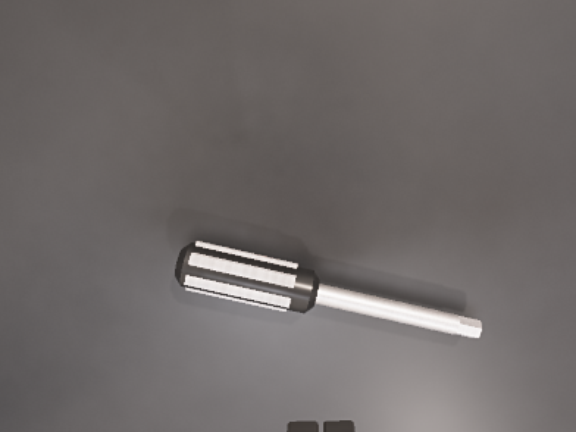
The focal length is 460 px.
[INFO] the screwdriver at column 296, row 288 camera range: 17.4 cm
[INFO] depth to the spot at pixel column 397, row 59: 17.3 cm
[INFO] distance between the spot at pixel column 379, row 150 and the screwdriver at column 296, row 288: 6.3 cm
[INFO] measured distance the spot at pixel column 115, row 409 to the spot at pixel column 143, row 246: 7.9 cm
